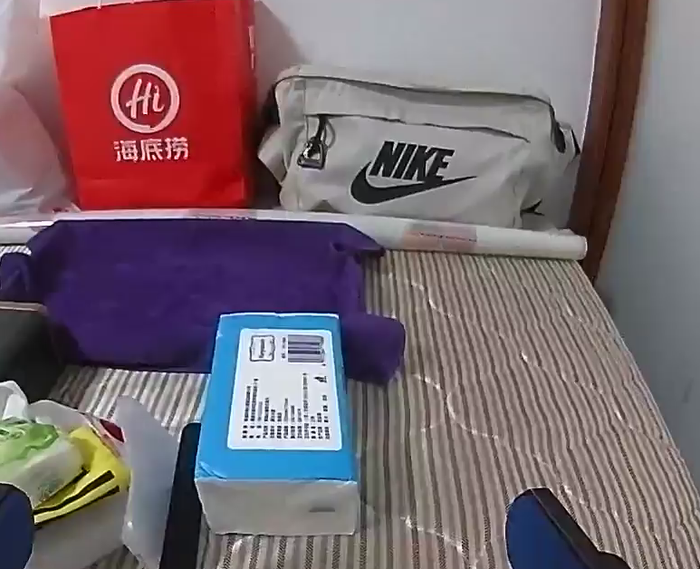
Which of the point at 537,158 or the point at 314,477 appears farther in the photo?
the point at 537,158

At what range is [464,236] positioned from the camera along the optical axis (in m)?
0.622

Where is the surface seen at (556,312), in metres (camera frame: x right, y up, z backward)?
(0.215, -0.026, -0.552)

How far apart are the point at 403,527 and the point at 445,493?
41 millimetres

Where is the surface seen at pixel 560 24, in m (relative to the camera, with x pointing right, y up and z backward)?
(0.304, 0.363, -0.682)

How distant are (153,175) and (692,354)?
68.3 cm

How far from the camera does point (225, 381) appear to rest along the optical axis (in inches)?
13.49

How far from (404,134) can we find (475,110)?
0.312ft

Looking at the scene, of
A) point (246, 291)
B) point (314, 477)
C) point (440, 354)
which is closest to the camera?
point (314, 477)

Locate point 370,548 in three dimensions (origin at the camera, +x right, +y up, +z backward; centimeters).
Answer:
(1.6, -15.6, -30.8)

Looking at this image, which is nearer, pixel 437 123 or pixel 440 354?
pixel 440 354

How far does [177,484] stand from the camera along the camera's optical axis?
1.098ft

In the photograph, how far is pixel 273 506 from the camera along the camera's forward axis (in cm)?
29.1

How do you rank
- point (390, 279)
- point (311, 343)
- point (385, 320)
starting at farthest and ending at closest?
point (390, 279) → point (385, 320) → point (311, 343)

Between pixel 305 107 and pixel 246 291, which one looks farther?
pixel 305 107

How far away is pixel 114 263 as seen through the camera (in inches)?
22.44

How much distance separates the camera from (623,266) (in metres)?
0.740

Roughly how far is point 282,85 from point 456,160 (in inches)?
8.66

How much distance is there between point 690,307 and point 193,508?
0.574 metres

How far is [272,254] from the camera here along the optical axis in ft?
1.936

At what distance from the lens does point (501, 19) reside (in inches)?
26.77

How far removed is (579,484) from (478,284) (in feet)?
0.878

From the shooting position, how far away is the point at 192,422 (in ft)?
1.257
